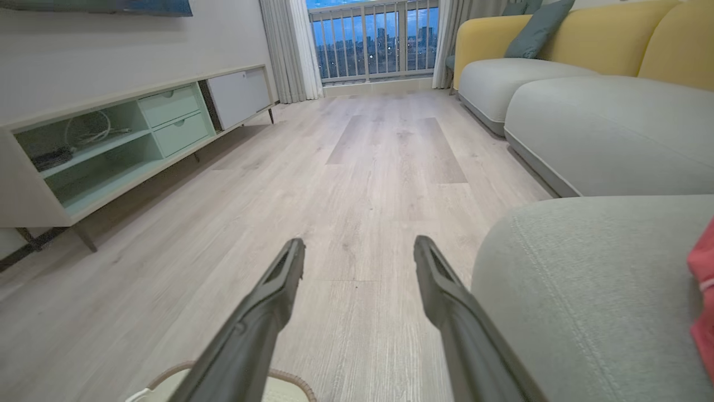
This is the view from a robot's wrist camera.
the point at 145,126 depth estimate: 1.34 m
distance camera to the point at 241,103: 2.14 m
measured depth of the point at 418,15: 3.63 m
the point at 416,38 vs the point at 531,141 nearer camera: the point at 531,141
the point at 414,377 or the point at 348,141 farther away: the point at 348,141
